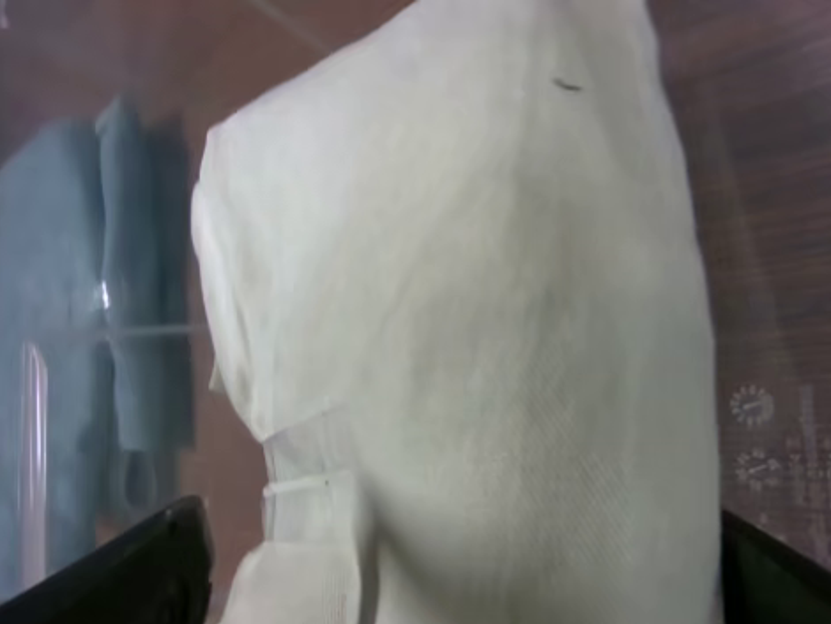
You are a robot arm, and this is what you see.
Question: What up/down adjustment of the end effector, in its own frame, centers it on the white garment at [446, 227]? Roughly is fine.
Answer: 4 cm up

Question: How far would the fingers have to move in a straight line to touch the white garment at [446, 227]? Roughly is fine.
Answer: 5 cm

